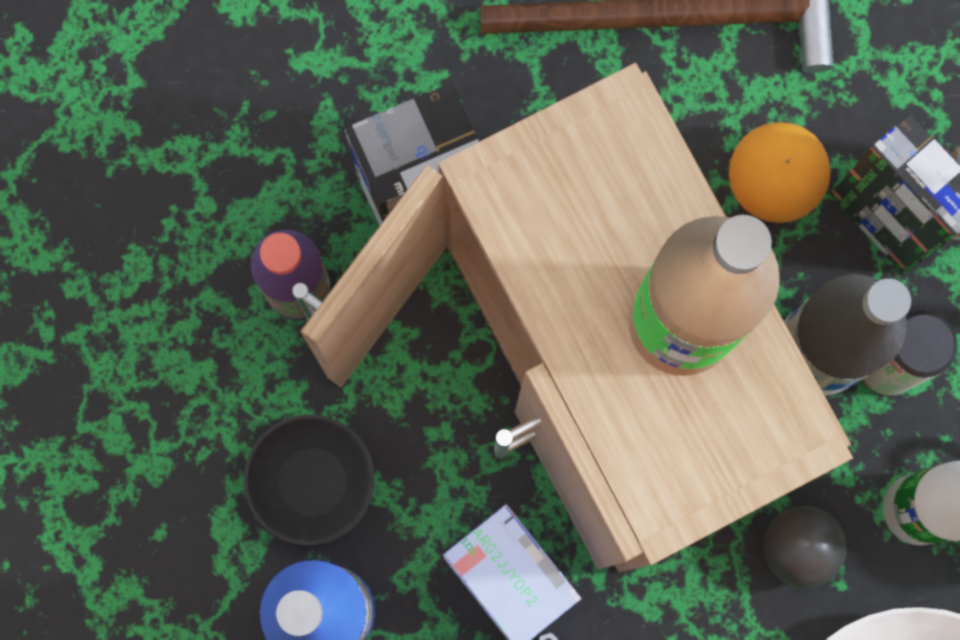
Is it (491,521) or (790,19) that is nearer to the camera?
(491,521)

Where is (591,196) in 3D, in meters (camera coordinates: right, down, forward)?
(0.079, -0.087, 1.371)

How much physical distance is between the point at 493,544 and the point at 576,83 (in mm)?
435

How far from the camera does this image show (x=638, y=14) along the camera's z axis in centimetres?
165.7

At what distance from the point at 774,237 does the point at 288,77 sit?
44.0 cm

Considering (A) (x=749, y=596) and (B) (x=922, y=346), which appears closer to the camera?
(B) (x=922, y=346)

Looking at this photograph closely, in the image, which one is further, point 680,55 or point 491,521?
point 680,55

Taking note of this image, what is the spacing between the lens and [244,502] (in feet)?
5.308

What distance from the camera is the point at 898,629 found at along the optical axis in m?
1.586

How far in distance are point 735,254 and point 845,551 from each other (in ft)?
1.904

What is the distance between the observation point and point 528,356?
1.620 metres

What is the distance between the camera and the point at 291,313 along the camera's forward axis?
1600 mm

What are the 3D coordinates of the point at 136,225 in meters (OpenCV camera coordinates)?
(-0.293, -0.081, 1.652)

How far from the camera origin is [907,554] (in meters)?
1.616

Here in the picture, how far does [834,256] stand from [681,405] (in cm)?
36.3

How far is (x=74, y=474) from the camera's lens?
5.315ft

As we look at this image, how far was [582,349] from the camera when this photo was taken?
135.5cm
